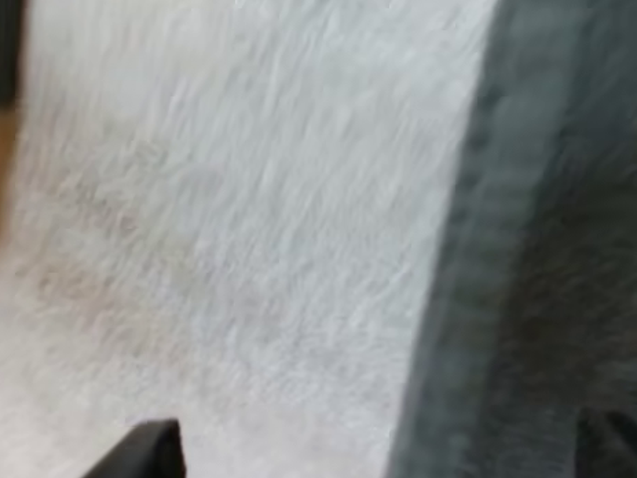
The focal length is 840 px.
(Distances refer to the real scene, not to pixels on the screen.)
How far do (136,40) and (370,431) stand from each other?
0.496ft

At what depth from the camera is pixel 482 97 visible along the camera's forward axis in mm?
216

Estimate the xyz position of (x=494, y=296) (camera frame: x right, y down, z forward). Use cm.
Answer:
(4.6, 1.5, 22.0)

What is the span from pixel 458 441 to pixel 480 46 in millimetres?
106

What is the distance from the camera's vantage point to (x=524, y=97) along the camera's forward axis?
209 mm

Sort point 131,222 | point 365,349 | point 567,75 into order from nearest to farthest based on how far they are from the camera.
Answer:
point 567,75, point 365,349, point 131,222

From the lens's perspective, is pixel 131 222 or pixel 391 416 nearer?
pixel 391 416

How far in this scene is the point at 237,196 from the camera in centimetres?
26.8

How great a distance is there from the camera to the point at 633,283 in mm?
199

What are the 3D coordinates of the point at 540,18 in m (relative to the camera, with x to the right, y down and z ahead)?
(0.054, -0.054, 0.204)

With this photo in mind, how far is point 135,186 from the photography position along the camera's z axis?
0.29m

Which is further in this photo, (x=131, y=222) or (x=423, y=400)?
(x=131, y=222)

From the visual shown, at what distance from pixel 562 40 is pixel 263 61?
0.306ft

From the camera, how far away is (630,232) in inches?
7.78

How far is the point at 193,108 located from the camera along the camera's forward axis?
0.902 ft

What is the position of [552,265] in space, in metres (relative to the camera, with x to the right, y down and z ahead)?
(0.059, 0.007, 0.210)

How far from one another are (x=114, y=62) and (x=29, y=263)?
0.305 ft

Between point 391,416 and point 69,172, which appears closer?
point 391,416

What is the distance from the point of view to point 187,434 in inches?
11.53

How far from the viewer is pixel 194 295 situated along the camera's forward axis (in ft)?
0.93

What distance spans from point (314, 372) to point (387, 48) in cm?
10.0

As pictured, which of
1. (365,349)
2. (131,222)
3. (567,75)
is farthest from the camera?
(131,222)
